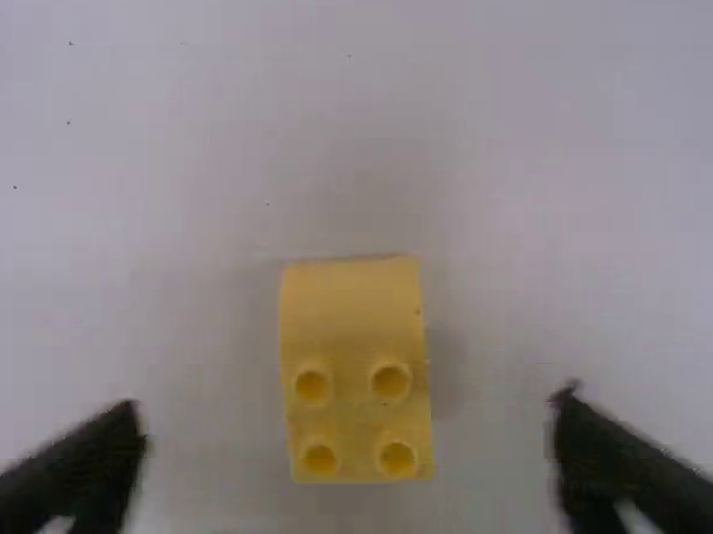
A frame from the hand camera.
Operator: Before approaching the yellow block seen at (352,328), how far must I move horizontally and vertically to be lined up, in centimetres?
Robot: right by 0.1 centimetres / up by 1.8 centimetres
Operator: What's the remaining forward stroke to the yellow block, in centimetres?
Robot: approx. 0.8 centimetres
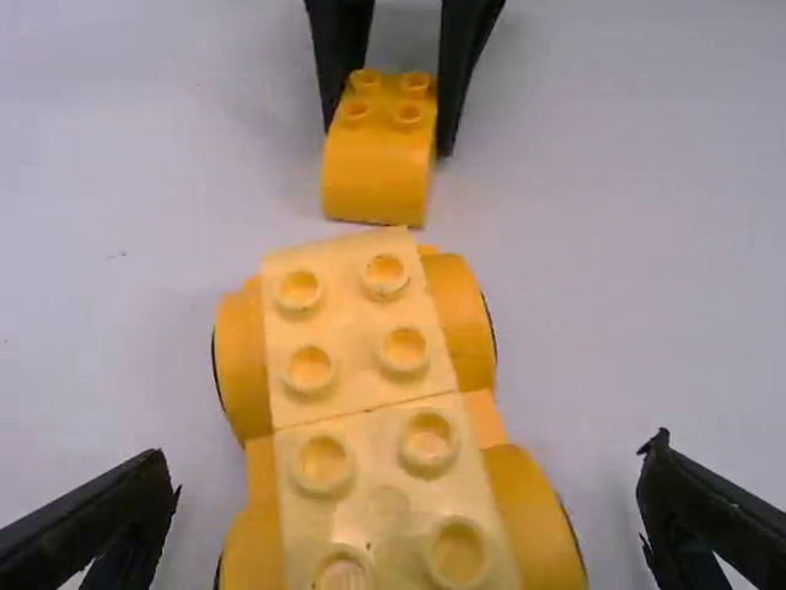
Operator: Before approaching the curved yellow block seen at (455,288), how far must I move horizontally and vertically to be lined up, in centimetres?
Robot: right by 1.0 centimetres / up by 3.0 centimetres
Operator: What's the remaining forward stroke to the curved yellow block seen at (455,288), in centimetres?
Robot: approx. 2.3 centimetres
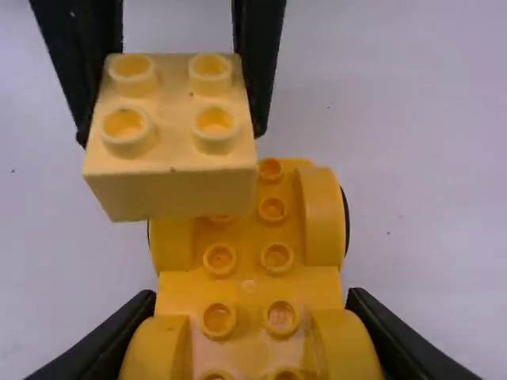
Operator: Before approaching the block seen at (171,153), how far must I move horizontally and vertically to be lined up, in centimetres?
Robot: left by 1.6 centimetres / up by 5.4 centimetres
